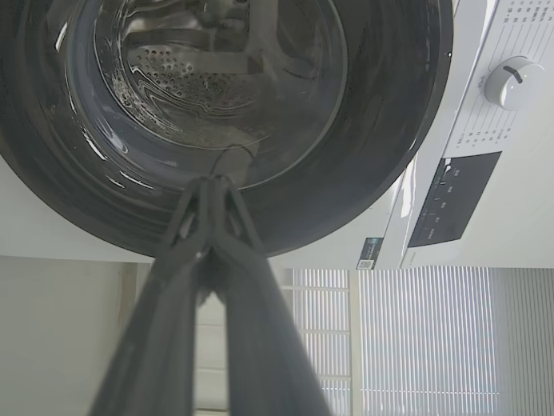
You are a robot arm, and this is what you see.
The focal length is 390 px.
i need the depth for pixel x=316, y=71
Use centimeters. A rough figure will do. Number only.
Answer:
44
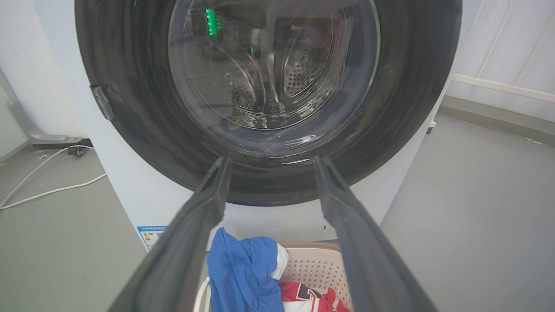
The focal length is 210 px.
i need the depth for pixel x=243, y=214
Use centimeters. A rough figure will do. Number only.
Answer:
48
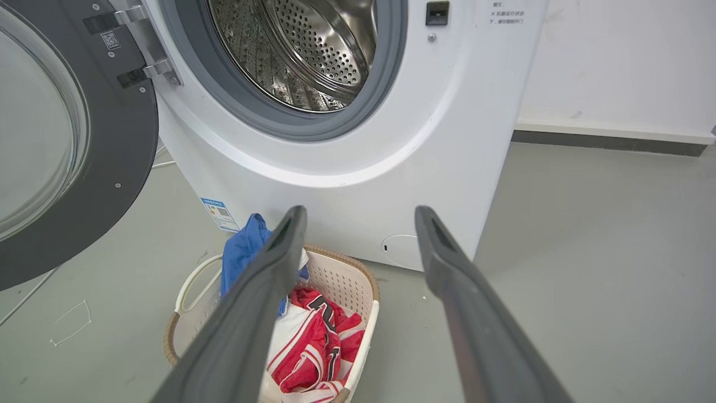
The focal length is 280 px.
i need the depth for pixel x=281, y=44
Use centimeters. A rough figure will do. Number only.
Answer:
72
